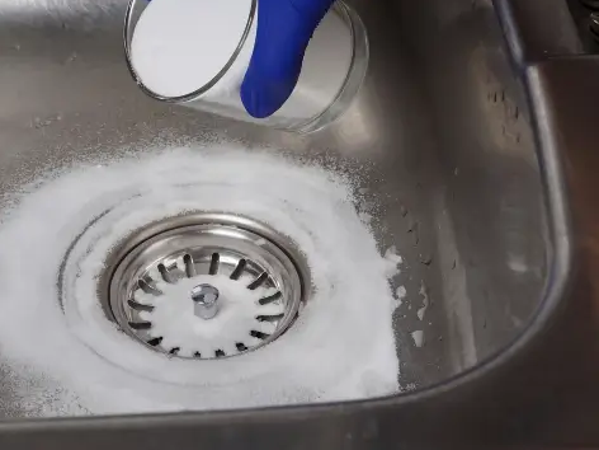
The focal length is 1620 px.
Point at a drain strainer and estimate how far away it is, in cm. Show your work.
Position in the image: (206, 287)
Edges: (104, 293), (302, 285)
Span in pixels = sqrt((302 - 104)^2 + (293 - 285)^2) = 198 px
True span ≈ 8.8 cm
Distance from the camera = focal length * true span / span in pixels = 1620 * 8.8 / 198 = 72.0 cm
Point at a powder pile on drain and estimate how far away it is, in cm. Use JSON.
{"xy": [113, 368], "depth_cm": 66.7}
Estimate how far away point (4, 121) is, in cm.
77.6
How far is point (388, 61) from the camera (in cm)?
76.4
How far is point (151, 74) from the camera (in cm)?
65.1
